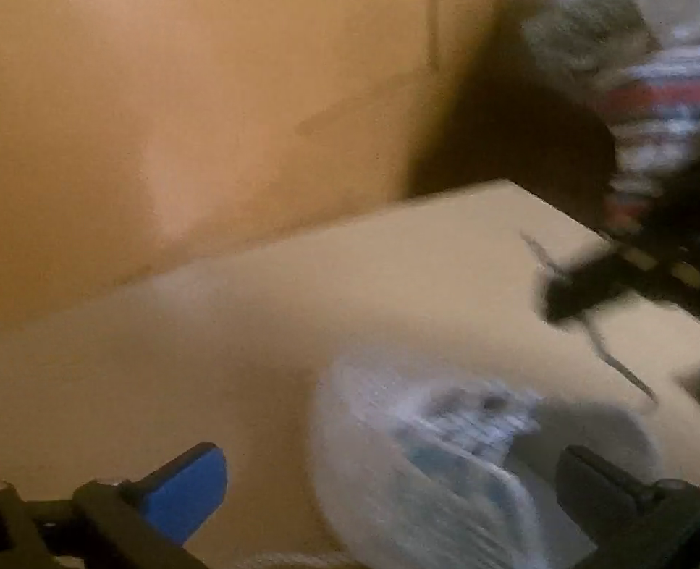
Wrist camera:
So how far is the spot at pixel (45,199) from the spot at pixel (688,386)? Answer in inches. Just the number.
22.1
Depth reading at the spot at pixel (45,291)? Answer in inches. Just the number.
18.5
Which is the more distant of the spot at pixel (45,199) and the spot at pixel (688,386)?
spot at pixel (45,199)
